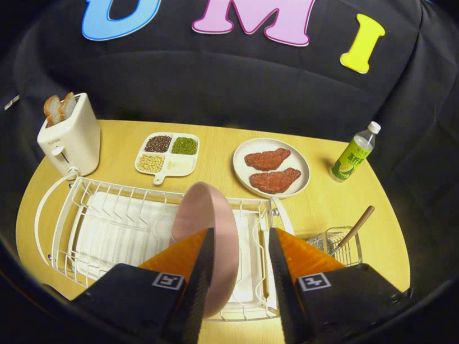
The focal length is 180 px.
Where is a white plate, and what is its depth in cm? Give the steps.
Location: (299, 161)
Opposite edges: (235, 151), (307, 185)
Span in the image = √((307 - 235)² + (185 - 151)²) = 80 px
Actual span ≈ 20.3 cm
Depth = focal length · actual span / span in the image = 180 · 20.3 / 80 = 45.7 cm
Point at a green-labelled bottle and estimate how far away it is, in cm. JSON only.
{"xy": [354, 153], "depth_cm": 39.7}
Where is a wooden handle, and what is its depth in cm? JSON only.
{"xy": [358, 225], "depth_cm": 24.4}
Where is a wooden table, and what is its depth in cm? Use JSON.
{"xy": [221, 138], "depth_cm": 52.2}
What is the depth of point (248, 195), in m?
0.392
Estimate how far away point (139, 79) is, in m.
0.441
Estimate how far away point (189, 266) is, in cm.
8.1
